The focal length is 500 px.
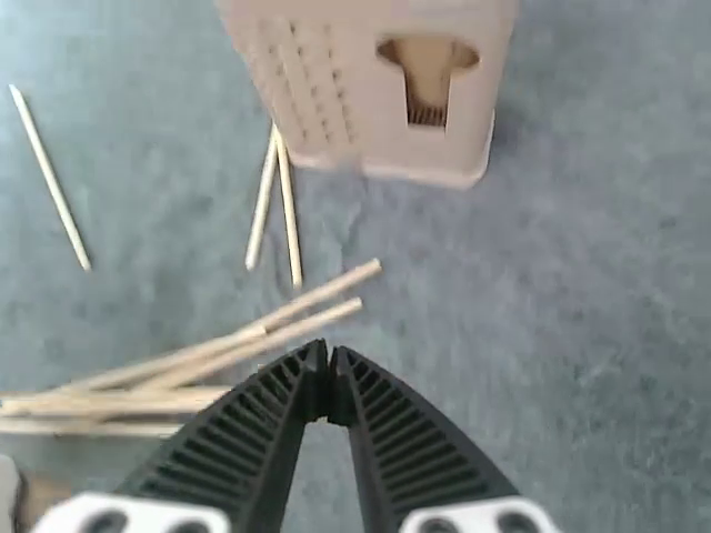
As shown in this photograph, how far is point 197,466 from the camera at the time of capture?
87 millimetres

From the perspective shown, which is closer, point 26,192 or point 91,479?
point 91,479

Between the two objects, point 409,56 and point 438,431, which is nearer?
point 438,431

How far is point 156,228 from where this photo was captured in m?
0.354

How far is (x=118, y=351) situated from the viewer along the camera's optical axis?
1.066 ft

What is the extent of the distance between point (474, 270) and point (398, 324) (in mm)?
58

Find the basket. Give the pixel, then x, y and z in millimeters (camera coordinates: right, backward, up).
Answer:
[368, 89], at (9, -275, 93)

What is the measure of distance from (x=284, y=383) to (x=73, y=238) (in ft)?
1.027

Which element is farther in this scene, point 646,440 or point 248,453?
point 646,440

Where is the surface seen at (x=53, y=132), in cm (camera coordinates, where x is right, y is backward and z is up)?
(-23.5, -40.2, 10.1)

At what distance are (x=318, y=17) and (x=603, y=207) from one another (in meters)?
0.205

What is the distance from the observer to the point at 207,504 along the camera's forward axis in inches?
3.09

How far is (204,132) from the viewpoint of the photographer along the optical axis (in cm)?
37.7

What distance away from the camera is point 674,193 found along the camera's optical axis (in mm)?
309

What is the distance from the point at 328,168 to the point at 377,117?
0.063 m

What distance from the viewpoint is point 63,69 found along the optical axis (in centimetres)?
42.3

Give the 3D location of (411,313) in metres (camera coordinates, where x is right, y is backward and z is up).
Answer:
(0.037, -0.307, -0.032)

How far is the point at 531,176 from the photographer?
326 millimetres
